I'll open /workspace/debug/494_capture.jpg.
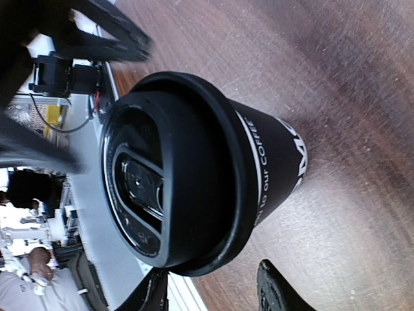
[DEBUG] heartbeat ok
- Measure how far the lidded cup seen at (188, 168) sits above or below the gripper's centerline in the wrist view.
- It's 5.9cm up.
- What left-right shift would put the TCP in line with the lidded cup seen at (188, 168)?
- 0.8cm left, more or less.
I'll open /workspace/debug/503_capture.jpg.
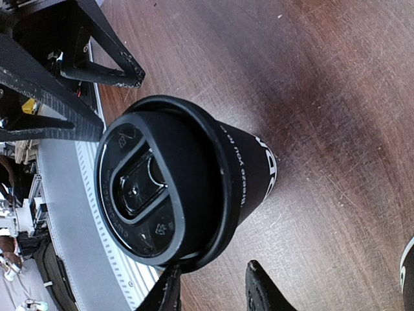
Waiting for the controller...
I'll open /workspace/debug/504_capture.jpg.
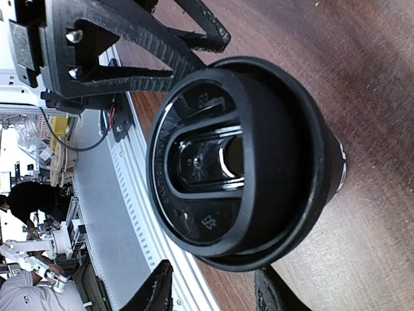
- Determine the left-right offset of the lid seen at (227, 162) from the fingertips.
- About 0.4cm right, I think.
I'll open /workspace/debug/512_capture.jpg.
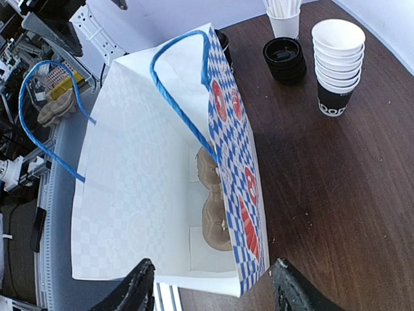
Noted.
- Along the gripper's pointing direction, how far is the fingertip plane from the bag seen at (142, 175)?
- I'd say 20.2cm.
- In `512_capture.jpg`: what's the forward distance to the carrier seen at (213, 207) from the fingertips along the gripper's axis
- Something like 25.5cm.
